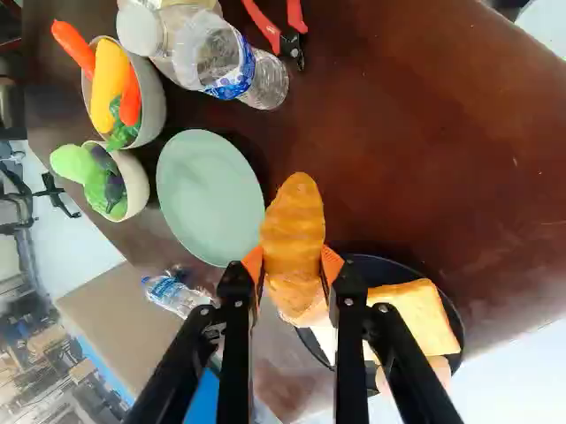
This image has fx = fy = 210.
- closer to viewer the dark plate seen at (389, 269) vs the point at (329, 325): dark plate seen at (389, 269)
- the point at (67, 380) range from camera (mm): 4171
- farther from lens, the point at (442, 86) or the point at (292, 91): point at (292, 91)
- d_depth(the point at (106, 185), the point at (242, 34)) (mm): 98
